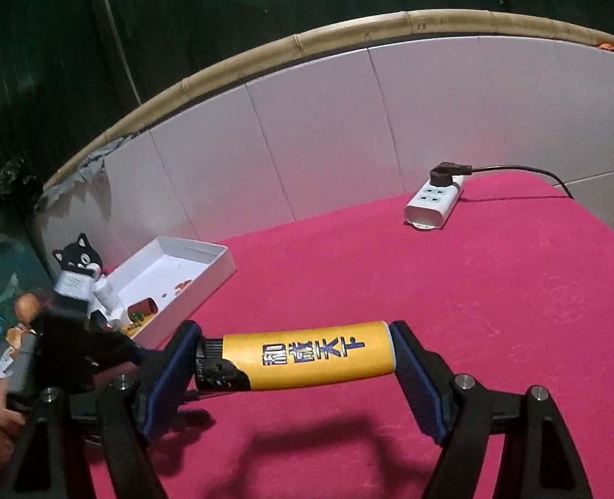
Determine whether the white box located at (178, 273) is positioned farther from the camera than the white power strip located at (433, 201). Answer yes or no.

Yes.

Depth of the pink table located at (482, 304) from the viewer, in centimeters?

21.9

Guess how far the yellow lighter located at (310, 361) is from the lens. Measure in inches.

3.9

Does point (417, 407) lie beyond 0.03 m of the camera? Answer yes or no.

Yes.

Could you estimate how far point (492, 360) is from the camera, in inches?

6.7

